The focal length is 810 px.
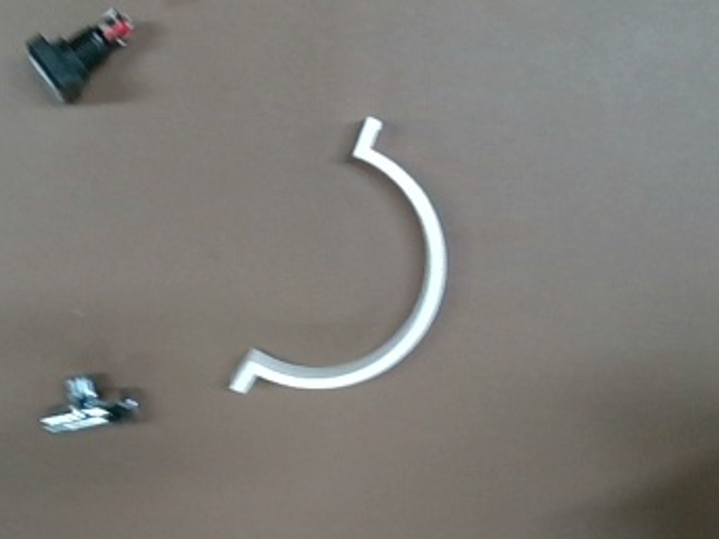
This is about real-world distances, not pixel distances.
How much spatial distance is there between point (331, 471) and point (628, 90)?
12.14 inches

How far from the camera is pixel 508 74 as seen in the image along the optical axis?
52.5 cm

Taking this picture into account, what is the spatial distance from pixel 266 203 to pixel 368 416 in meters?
0.158

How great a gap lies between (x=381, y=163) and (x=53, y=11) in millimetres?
229

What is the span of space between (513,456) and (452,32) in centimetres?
27.9

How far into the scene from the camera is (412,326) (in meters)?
0.530

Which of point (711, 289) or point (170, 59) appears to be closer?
point (170, 59)

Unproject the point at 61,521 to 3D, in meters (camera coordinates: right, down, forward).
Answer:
(-0.210, 0.178, 0.542)

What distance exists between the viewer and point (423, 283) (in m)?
0.537

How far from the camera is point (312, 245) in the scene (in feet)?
1.739

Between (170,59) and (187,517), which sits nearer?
(170,59)

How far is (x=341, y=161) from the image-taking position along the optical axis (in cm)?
52.5

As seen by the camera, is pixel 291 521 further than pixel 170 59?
Yes

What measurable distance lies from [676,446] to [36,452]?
43.5 cm

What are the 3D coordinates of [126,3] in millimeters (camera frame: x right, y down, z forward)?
(-147, -167, 504)

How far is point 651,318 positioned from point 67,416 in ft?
1.278

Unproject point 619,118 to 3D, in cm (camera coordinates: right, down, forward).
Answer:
(15.9, -9.3, 53.3)

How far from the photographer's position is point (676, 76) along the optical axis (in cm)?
53.2

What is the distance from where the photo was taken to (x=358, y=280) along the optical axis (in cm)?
53.5

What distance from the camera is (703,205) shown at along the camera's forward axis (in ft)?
1.782

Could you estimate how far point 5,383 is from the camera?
528 mm
